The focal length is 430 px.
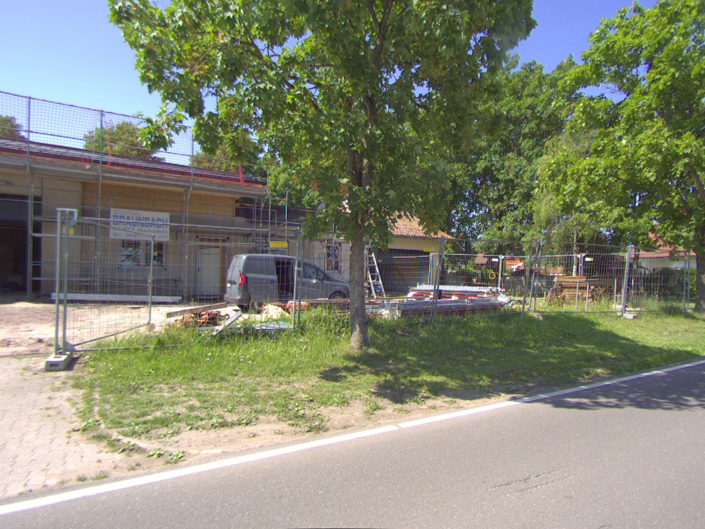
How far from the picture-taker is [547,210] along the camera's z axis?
88.0 feet

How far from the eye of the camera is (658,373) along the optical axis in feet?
23.2

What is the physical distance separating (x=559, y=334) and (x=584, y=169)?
20.6ft

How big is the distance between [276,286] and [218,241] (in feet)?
15.3

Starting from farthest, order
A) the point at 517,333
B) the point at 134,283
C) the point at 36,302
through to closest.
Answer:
the point at 134,283 > the point at 36,302 > the point at 517,333

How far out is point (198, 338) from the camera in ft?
22.1

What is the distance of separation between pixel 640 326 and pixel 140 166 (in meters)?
16.8

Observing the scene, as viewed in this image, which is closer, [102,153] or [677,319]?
[677,319]

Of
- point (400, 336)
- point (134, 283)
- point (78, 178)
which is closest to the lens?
point (400, 336)

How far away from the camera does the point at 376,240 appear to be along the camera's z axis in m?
6.61

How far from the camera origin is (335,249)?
76.0 feet

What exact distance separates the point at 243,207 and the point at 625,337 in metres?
16.0

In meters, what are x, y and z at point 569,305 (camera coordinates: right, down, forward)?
(6.21, 1.13, 12.61)

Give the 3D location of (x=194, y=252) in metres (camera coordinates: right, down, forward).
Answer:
(-7.09, -0.51, 19.33)

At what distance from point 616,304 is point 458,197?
71.6 ft

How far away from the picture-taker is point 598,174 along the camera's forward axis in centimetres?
1413

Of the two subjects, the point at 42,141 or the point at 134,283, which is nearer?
the point at 42,141

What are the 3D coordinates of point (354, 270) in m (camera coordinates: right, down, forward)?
(0.04, 0.10, 7.35)

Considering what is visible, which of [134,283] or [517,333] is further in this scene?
[134,283]

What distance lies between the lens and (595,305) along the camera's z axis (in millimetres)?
12737

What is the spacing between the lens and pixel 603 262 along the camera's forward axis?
40123mm

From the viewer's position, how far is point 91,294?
14.2 m

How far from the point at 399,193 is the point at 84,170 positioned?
42.5 ft
